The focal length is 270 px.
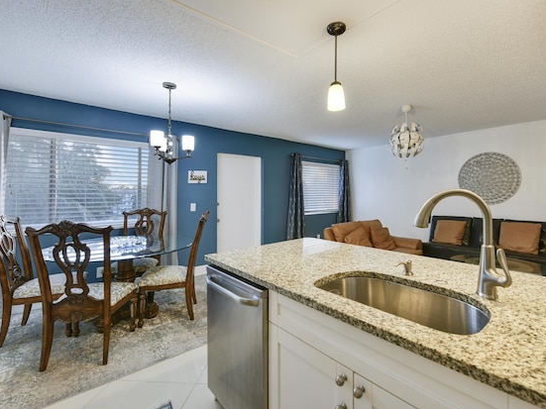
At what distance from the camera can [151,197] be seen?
3.62m

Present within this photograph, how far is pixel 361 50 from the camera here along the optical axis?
1.93 meters

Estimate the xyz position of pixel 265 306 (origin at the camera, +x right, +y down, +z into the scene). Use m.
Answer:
(-0.03, 0.45, 1.19)

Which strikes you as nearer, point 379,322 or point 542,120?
point 379,322

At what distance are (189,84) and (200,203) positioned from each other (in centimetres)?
194

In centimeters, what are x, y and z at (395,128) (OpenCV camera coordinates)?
(154, -95, 324)

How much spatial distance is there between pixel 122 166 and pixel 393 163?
4776 millimetres

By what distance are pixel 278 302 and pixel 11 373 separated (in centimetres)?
205

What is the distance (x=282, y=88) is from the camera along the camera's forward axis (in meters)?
2.66

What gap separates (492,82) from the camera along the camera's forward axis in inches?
94.7

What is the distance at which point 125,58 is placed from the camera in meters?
2.15

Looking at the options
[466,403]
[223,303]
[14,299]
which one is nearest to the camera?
[466,403]

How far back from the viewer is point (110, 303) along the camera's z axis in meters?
2.04

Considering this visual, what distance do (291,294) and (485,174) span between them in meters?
4.67

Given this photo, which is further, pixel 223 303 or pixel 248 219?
pixel 248 219

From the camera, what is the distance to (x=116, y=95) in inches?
115

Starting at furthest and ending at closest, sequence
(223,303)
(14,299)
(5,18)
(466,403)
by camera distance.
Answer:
(14,299) > (5,18) > (223,303) > (466,403)

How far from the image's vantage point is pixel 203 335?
2357 mm

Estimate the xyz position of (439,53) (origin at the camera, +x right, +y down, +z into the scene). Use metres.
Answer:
(1.27, -1.14, 1.95)

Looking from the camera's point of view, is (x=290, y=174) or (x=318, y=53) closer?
(x=318, y=53)

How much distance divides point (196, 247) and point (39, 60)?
76.5 inches

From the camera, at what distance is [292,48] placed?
1902mm

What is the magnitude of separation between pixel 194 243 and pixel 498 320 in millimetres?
2343
